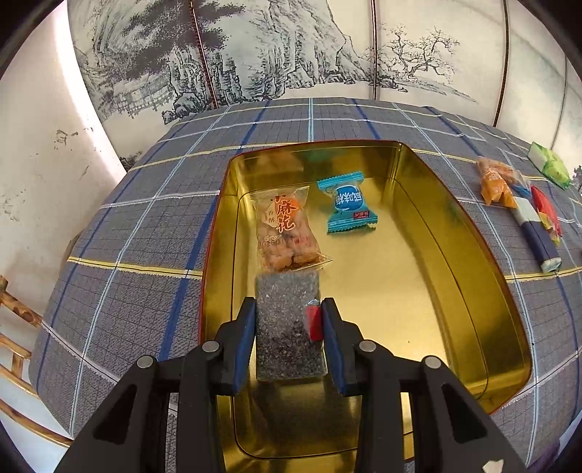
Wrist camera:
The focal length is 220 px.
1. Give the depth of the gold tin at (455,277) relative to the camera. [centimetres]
14.3 centimetres
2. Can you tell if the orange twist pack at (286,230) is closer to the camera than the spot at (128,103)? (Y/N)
Y
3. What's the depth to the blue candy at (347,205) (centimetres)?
17.7 centimetres
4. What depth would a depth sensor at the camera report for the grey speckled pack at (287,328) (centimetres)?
10.8 centimetres
